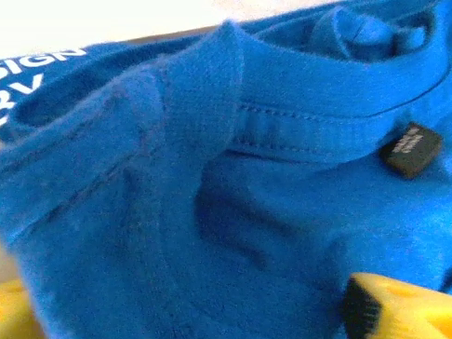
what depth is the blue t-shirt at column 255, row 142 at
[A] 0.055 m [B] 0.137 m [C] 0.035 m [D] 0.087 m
D

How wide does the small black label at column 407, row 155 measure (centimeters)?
1.1 cm

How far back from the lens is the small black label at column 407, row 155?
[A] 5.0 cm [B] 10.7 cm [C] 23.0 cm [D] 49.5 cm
B

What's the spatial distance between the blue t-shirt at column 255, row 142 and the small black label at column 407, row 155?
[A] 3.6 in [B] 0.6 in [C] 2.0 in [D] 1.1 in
C

